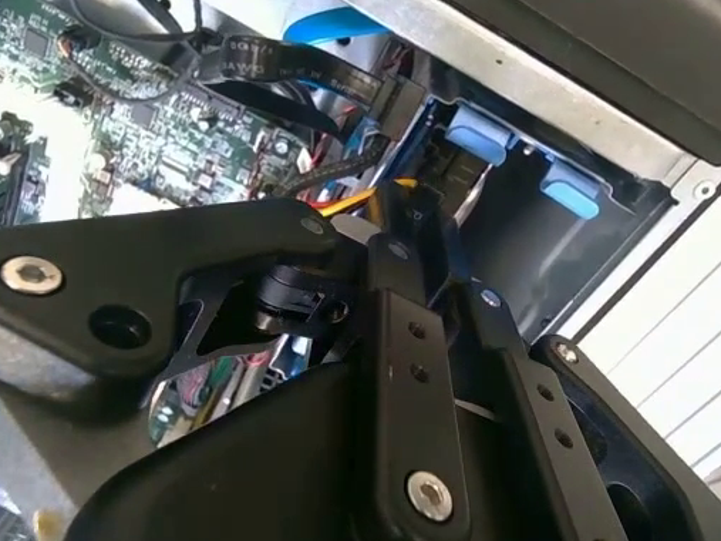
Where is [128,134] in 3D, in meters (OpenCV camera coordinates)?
(-0.125, -0.074, 0.306)

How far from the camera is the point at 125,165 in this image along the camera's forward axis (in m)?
0.317

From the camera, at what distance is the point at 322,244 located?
0.106 meters

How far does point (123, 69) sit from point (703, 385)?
419 millimetres

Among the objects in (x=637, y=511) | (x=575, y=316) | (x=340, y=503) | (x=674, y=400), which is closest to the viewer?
(x=340, y=503)

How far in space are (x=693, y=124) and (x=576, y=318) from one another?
6.3 centimetres

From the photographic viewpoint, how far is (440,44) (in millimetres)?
123

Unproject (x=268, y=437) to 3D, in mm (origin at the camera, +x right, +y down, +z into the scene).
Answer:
(-11, 21, 72)

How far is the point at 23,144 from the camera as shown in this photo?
317mm

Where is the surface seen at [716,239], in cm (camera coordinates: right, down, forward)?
(21.4, -1.8, 32.5)

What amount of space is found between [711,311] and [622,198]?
0.256 meters

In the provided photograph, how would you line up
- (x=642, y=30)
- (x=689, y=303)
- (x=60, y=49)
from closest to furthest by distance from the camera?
1. (x=642, y=30)
2. (x=60, y=49)
3. (x=689, y=303)

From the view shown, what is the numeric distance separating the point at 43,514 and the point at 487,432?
6.0 centimetres

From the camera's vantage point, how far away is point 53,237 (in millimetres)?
78

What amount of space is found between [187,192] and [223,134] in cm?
4.4

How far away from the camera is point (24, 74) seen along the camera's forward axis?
29.5 cm

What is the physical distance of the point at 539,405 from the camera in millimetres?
88

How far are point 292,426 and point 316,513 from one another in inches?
0.48

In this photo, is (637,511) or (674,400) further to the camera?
(674,400)

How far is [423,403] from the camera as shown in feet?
0.257

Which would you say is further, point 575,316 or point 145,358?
point 575,316

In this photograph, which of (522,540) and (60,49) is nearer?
(522,540)

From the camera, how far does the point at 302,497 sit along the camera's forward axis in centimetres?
6.7
